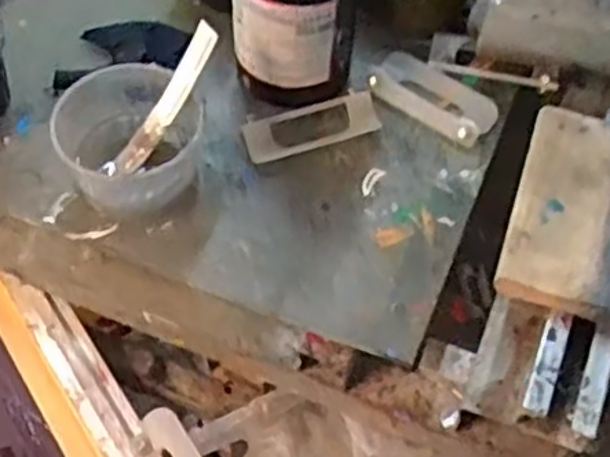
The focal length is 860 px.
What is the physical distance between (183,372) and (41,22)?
13.45 inches

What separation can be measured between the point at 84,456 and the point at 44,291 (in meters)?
0.144

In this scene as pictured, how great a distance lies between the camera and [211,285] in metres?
0.664

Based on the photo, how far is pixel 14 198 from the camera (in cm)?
69.8

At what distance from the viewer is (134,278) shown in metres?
0.687

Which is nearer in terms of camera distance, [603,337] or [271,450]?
[603,337]

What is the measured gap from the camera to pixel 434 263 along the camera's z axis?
2.191 ft

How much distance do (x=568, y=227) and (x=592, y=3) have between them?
0.706 ft

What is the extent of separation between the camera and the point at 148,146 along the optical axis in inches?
26.88

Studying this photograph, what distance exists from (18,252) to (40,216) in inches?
2.30

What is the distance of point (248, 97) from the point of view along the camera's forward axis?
28.88 inches

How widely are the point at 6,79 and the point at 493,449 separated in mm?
501

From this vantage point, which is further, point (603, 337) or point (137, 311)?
point (137, 311)

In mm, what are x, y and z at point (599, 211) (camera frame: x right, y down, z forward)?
(219, -13, 642)

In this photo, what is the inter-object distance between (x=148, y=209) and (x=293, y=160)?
0.132 meters

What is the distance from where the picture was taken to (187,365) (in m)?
0.734

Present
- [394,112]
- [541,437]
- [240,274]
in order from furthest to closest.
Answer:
[394,112], [240,274], [541,437]

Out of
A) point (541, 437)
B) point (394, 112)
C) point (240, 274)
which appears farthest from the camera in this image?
point (394, 112)

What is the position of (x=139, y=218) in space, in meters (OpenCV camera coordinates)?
(-0.128, -0.008, 0.665)

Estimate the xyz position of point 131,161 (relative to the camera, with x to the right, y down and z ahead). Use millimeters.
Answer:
(-139, -53, 683)

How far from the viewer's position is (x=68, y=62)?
0.775 m

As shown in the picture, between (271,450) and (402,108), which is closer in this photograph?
(271,450)

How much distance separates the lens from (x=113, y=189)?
2.141 feet
